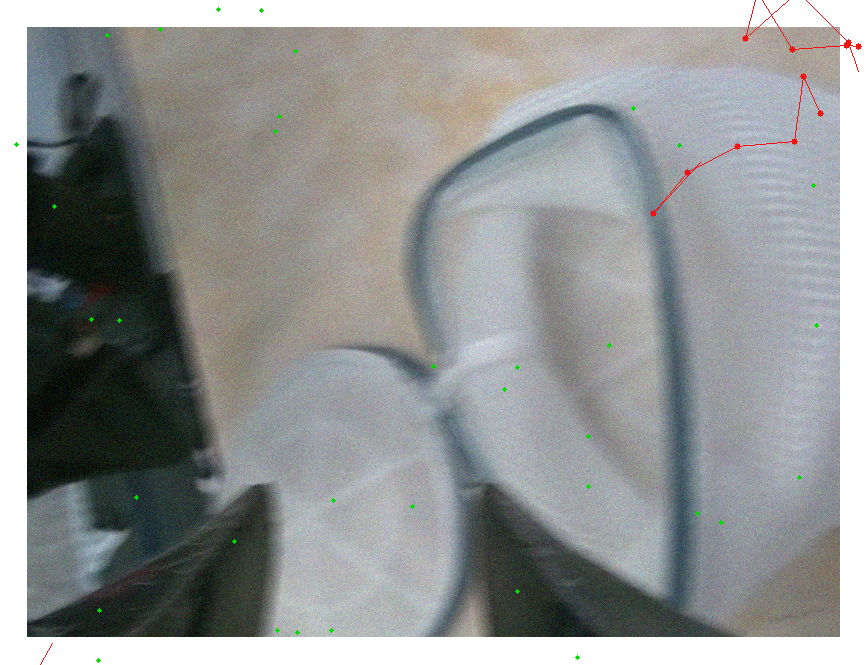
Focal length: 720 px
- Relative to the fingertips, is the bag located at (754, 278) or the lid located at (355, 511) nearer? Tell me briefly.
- closer: the bag
